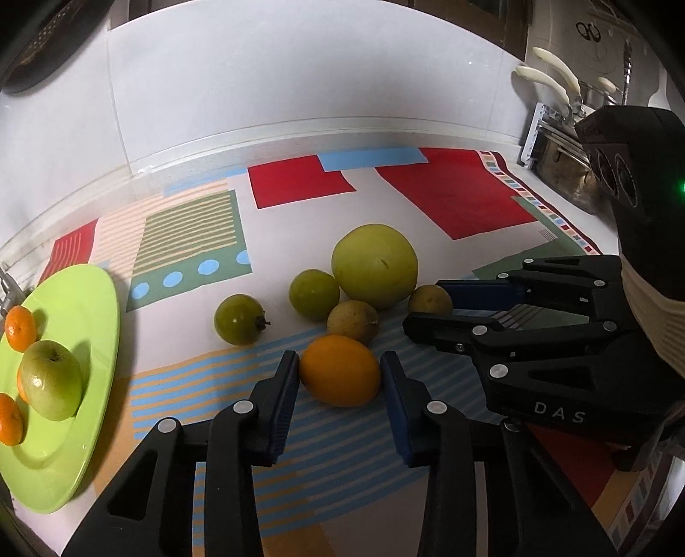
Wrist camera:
[INFO] the point at (405, 504) range from camera: 88 millimeters
[INFO] depth of the point at (382, 305): 145 millimeters
[INFO] camera depth of the point at (227, 136): 253 millimeters
[INFO] viewer distance to the point at (166, 208): 233 millimeters
